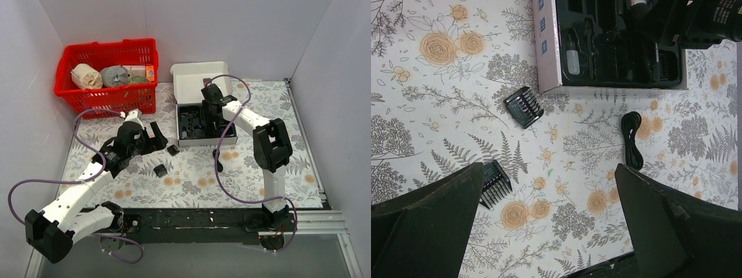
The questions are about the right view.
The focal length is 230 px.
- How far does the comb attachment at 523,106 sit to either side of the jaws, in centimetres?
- Left: 3.9 centimeters.
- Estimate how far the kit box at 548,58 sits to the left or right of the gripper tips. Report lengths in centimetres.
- Left: 0.5 centimeters.
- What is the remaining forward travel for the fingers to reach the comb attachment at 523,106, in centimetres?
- 15.6 centimeters.
